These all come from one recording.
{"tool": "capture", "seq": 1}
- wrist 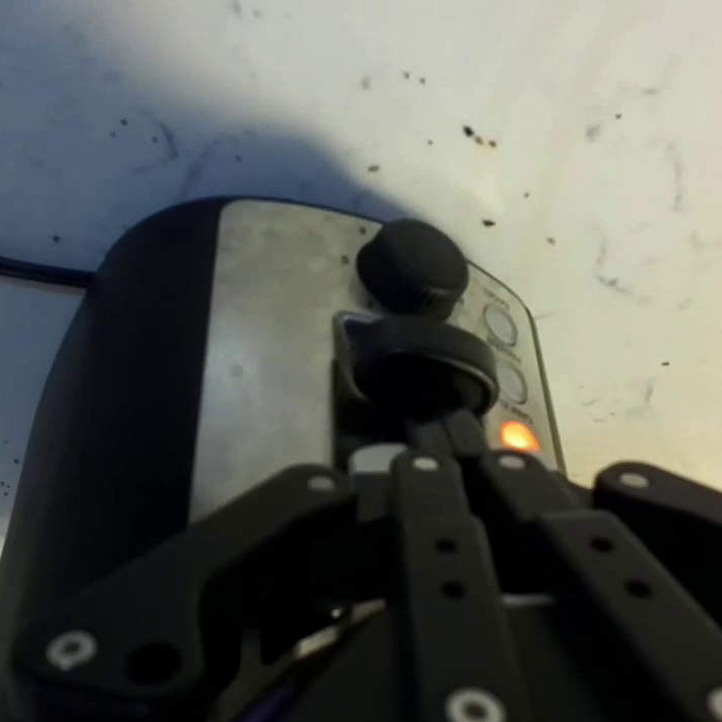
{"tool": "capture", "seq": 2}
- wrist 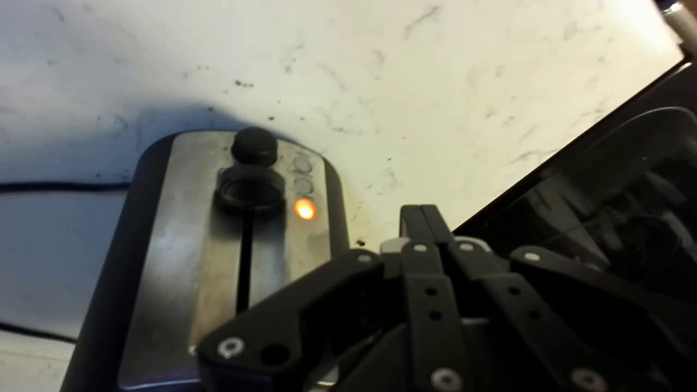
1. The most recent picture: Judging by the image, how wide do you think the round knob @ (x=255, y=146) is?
I'd say 1.1 in.
